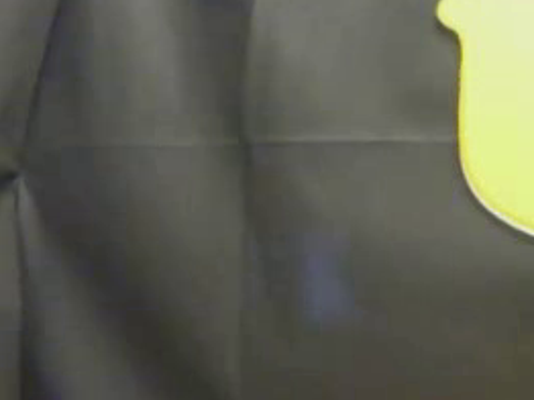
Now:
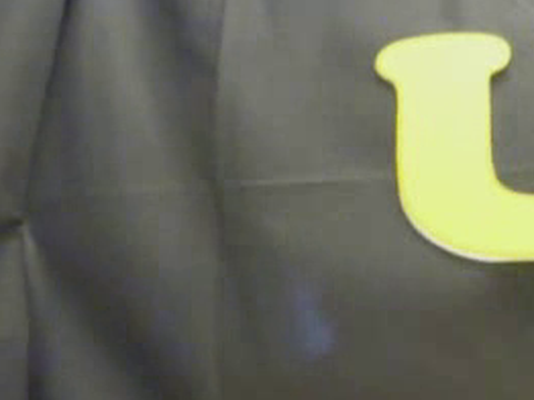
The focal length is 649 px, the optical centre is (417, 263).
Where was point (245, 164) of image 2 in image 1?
[281, 117]
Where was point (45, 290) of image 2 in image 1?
[42, 254]
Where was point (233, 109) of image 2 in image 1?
[269, 54]
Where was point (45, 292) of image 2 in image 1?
[42, 256]
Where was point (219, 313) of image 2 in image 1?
[243, 288]
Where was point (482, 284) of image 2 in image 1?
out of view
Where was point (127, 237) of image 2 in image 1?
[139, 197]
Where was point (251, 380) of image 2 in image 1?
[277, 366]
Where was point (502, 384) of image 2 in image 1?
out of view
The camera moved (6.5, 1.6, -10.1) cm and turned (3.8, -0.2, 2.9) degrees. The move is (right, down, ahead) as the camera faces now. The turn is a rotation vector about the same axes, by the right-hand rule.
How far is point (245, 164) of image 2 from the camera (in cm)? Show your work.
Match in image 1: (281, 117)
Lens distortion: too large to triangulate
Estimated depth ≈ 81.9 cm
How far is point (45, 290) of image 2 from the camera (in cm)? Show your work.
Match in image 1: (42, 254)
Lens distortion: too large to triangulate
Estimated depth ≈ 82.4 cm
